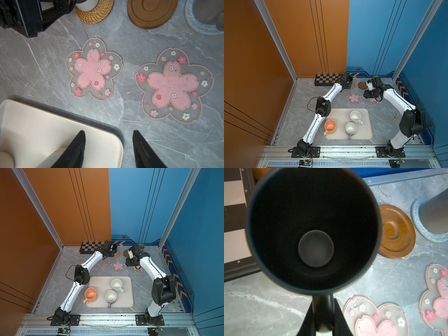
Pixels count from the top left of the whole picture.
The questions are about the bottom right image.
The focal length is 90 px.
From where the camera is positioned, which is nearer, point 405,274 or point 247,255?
point 247,255

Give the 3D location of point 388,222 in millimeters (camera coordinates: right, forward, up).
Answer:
(109, 214, 57)

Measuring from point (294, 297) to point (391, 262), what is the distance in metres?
0.192

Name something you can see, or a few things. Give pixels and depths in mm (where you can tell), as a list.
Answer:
- black mug [315,226]
- tall grey mug [440,208]
- grey-blue coaster [417,223]: 238 mm

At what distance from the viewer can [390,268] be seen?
0.201m

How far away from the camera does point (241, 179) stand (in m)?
0.118

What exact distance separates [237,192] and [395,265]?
0.289 meters

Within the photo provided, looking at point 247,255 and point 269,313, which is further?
point 269,313

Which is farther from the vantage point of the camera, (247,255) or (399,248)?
(399,248)

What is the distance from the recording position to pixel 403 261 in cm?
21.3

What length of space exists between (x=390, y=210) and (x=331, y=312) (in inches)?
8.84

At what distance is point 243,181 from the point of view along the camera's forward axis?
118 millimetres

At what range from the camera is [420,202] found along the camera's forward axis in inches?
10.02

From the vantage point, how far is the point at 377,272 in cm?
19.2

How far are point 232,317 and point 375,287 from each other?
0.741ft

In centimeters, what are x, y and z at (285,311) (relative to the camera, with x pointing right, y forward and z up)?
(-7.7, 13.6, -8.4)

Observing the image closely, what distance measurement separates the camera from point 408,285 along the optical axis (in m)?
0.205

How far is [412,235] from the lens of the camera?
219 millimetres
